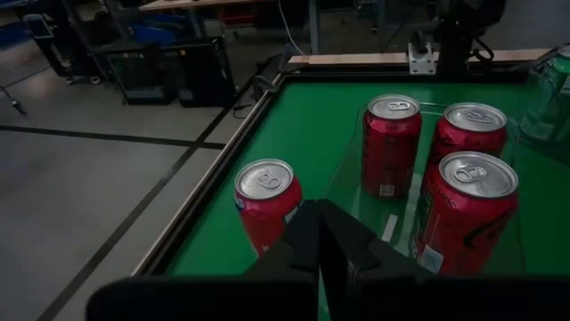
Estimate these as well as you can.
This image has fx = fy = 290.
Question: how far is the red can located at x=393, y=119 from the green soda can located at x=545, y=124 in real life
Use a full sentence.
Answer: As the crow flies, the green soda can located at x=545, y=124 to the red can located at x=393, y=119 is 26.6 centimeters.

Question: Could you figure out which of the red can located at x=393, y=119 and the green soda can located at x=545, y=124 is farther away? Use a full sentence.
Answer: Between the red can located at x=393, y=119 and the green soda can located at x=545, y=124, the more distant from the lens is the green soda can.

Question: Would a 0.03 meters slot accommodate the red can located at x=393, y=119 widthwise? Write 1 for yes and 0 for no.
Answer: 0

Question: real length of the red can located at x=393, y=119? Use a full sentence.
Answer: Based on the photo, the length of the red can located at x=393, y=119 is estimated at 12.6 centimeters.

